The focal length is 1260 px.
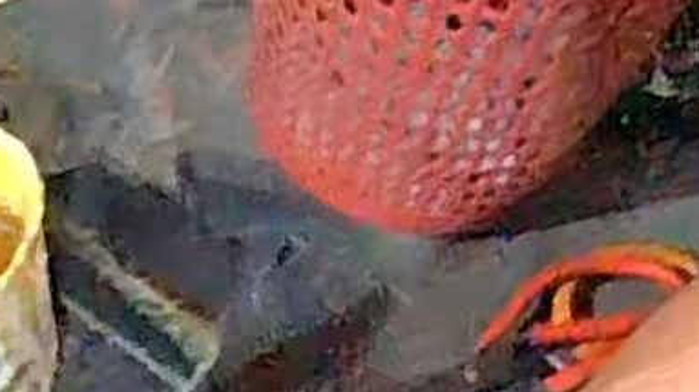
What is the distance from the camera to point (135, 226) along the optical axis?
0.624 meters

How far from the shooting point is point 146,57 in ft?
2.468

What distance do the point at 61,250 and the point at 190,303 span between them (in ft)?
0.223

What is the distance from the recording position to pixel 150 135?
72.6 cm

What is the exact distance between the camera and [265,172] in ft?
2.222

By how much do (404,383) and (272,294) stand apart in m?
0.079

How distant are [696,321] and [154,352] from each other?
0.267m

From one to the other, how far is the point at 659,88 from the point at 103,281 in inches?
13.73

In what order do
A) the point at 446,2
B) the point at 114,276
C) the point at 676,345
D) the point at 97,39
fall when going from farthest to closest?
the point at 97,39, the point at 114,276, the point at 446,2, the point at 676,345

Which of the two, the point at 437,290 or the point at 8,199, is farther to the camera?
the point at 437,290

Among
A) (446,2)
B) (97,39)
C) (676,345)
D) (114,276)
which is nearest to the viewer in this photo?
(676,345)

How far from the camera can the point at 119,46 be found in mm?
752

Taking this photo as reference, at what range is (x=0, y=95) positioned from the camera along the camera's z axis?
2.320ft

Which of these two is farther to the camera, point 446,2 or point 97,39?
point 97,39

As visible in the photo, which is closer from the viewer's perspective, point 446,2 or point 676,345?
point 676,345

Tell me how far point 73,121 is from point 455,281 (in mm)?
236

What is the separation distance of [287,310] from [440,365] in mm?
80

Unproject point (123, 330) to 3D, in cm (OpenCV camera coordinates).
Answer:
(-10.7, 6.4, 58.9)

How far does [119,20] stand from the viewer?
76.1 centimetres

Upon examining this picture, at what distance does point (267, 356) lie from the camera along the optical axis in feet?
1.997

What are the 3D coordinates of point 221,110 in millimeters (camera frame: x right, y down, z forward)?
(-76, -51, 748)

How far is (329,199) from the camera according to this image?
0.673 m

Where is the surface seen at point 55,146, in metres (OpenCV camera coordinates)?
(-0.166, -0.028, 0.705)
